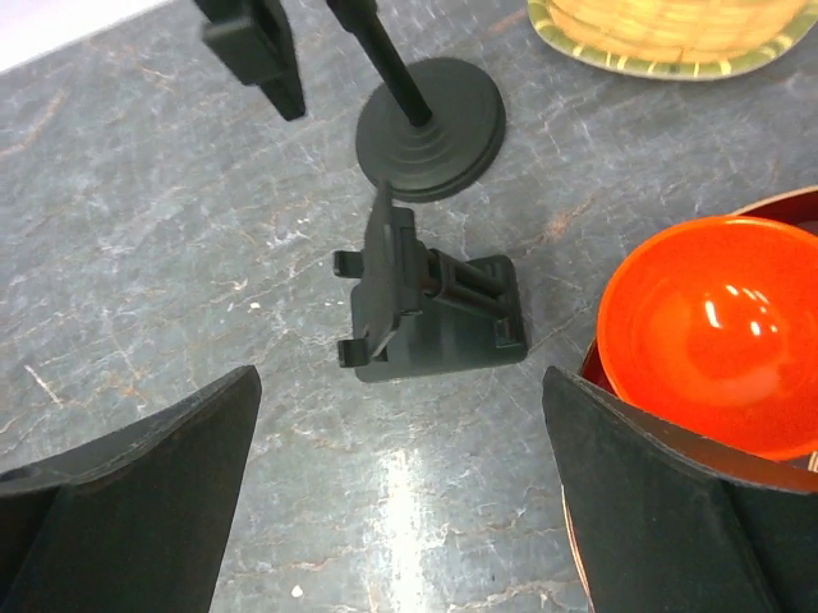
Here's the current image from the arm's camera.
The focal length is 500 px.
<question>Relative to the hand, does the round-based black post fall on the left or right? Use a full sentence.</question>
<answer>To bring the tool in line with the round-based black post, nudge it right.</answer>
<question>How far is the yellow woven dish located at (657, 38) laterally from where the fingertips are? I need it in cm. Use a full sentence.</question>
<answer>With respect to the gripper tips, the lateral displacement of the yellow woven dish is 16.4 cm right.</answer>
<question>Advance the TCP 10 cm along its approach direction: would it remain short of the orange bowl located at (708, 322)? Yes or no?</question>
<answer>No</answer>
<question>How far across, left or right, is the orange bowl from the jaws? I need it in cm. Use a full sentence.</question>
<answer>Centering the tool tip on the orange bowl calls for a sideways translation of 15.5 cm right.</answer>
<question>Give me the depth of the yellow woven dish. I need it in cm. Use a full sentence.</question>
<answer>The distance from the camera to the yellow woven dish is 31.6 cm.</answer>
